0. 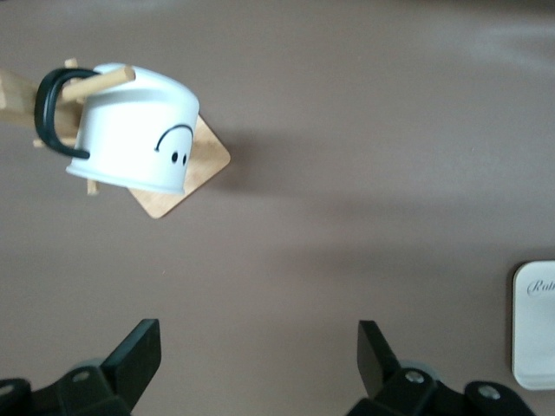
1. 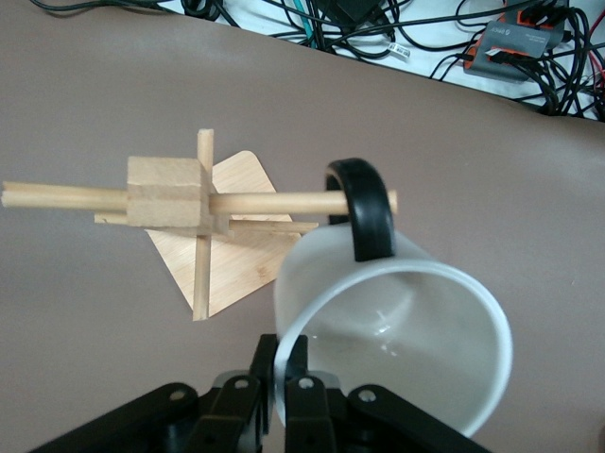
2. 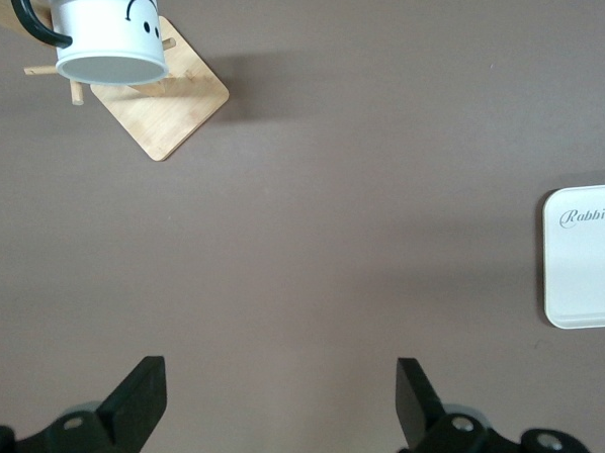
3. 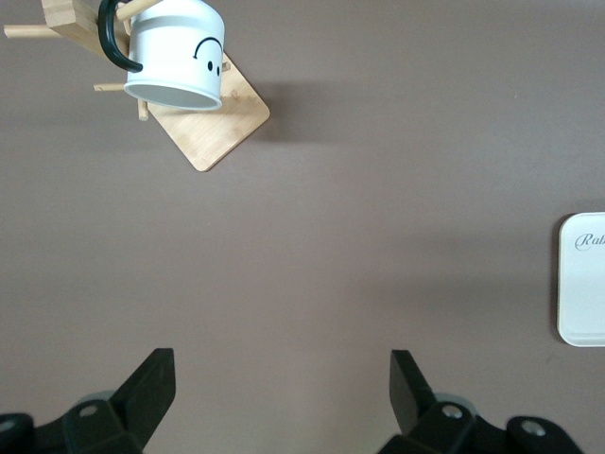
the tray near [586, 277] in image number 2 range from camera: 60 cm
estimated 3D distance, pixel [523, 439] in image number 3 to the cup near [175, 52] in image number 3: 36 cm
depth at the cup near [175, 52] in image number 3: 33 cm
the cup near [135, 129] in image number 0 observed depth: 25 cm
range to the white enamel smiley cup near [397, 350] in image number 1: 19 cm
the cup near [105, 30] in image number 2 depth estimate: 32 cm
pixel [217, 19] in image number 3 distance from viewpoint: 35 cm
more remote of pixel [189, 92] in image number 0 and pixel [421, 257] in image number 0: pixel [421, 257] in image number 0
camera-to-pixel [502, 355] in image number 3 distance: 62 cm
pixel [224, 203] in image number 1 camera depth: 16 cm
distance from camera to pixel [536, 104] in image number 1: 54 cm
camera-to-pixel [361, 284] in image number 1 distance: 20 cm
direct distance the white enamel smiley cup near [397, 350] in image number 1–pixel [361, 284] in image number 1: 4 cm
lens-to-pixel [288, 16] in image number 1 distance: 49 cm
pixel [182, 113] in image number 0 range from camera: 27 cm
